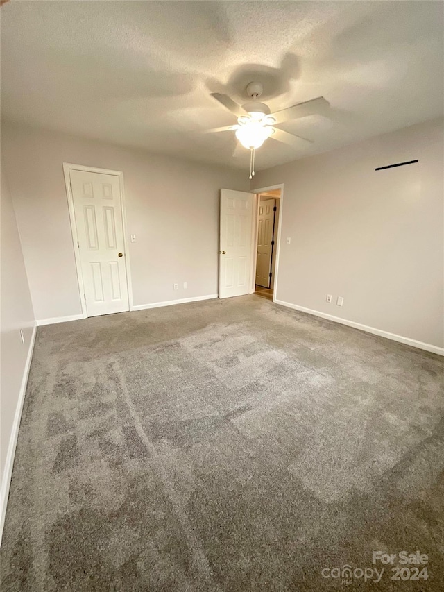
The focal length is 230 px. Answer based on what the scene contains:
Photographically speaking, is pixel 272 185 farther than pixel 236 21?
Yes

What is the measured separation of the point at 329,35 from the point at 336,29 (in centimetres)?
5

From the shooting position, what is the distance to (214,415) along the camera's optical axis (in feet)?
5.57

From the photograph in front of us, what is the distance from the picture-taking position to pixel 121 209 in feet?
11.5

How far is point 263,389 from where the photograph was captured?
6.51ft

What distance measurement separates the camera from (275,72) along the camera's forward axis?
1808 mm

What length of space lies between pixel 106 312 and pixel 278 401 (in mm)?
2967

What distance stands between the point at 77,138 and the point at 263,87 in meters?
2.51

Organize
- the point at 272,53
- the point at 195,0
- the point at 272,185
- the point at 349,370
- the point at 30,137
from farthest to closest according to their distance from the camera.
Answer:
the point at 272,185 → the point at 30,137 → the point at 349,370 → the point at 272,53 → the point at 195,0

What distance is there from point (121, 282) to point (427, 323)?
13.5ft

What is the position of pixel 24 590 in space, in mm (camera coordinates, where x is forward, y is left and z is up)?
(837, 703, -1048)

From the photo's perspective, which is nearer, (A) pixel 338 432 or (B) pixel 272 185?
(A) pixel 338 432

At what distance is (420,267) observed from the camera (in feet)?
8.77

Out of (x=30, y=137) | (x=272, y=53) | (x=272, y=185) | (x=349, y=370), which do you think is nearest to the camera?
(x=272, y=53)

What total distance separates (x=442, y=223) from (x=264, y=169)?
2.94 metres

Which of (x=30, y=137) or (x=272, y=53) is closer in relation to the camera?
(x=272, y=53)

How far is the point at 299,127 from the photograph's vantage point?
2.67 metres

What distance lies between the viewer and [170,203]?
3.90 m

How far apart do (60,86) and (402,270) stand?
12.8 ft

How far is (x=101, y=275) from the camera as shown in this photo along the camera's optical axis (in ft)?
11.6

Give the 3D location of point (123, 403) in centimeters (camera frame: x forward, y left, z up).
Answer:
(179, 75, -82)

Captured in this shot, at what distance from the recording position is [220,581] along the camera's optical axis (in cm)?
87

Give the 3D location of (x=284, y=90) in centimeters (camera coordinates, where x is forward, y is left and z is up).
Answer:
(202, -54, 177)
